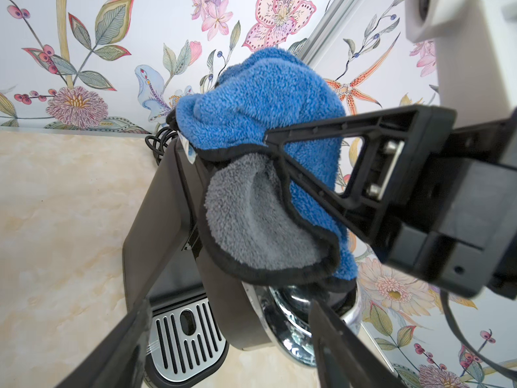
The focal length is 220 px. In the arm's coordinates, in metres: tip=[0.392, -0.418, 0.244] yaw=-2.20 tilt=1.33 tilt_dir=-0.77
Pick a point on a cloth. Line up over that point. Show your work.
Cloth: pixel (261, 98)
Where the gripper would land: (121, 387)
Gap right in the image ≈ -0.012 m (as if seen from straight overhead; perspective puts the point's pixel right of the landing spot)
Gap up in the image ≈ 0.088 m
Image right, in the arm's axes = (cos(yaw), sin(yaw)) = (cos(-2.20), sin(-2.20)) = (-0.589, -0.808)
Image up, in the arm's axes = (-sin(yaw), cos(yaw)) = (0.808, -0.589)
Move = gap right × image right + gap up × image up = -0.012 × (-0.589, -0.808) + 0.088 × (0.808, -0.589) = (0.078, -0.042) m
Goal = tip + move = (0.392, -0.418) + (0.078, -0.042) = (0.470, -0.460) m
Length of the move = √(0.078² + (-0.042)²) = 0.089 m
Already lined up (within 0.02 m)? 0.089 ≥ 0.02, so no
